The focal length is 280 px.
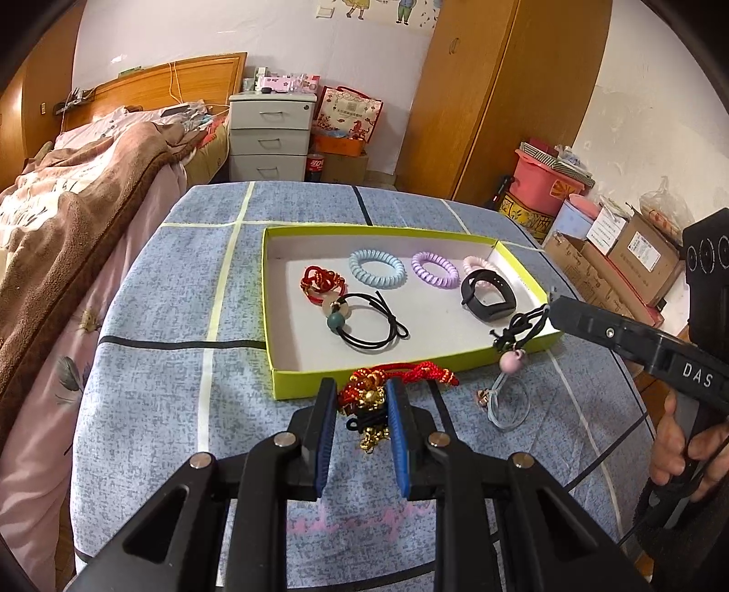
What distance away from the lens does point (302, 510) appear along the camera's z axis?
0.401 ft

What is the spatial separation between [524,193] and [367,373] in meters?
1.175

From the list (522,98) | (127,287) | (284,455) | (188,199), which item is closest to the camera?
(284,455)

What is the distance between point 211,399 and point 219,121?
4.736 feet

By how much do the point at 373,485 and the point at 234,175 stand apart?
1.420 metres

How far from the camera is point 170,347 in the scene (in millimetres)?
165

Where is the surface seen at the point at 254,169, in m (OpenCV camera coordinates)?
(-0.513, -0.700, 1.162)

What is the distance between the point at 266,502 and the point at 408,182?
1709 millimetres

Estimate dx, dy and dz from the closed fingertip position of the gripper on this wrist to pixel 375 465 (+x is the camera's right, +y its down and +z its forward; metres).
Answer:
(0.009, 0.055, 0.018)

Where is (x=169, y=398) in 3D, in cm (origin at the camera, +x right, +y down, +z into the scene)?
(-12.0, 5.3, 14.0)

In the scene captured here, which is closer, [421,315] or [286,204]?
[421,315]

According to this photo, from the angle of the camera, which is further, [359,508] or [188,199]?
[188,199]

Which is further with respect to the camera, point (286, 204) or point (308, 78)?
point (308, 78)

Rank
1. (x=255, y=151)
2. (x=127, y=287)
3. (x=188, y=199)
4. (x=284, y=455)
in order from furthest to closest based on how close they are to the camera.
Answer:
1. (x=255, y=151)
2. (x=188, y=199)
3. (x=127, y=287)
4. (x=284, y=455)

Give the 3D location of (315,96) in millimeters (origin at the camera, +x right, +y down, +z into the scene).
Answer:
(-203, -976, 970)

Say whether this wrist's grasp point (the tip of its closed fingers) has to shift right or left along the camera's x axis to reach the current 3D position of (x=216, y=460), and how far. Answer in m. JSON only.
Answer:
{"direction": "left", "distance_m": 0.043}

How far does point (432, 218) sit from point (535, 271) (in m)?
0.177

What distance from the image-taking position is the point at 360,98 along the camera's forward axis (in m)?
1.224

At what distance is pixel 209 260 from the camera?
0.763 feet

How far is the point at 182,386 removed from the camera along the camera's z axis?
5.86 inches

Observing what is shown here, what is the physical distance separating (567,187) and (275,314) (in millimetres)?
1219

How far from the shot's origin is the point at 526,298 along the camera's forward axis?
283 millimetres

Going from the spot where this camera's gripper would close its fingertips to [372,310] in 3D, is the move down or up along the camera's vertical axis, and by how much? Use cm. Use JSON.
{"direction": "up", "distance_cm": 3.7}

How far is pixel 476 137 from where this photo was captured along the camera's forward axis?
0.878 meters

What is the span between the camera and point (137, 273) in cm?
20.1

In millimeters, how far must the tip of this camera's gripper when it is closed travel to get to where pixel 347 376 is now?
27

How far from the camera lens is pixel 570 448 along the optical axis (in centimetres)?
17.0
